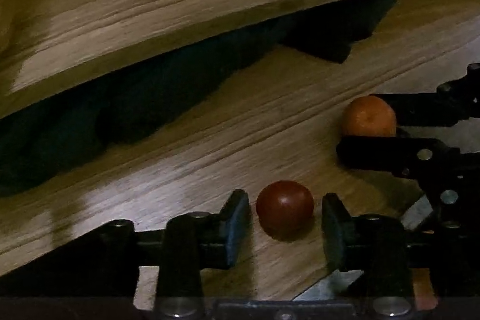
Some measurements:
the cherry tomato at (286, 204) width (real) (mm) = 25
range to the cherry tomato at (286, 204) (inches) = 6.0
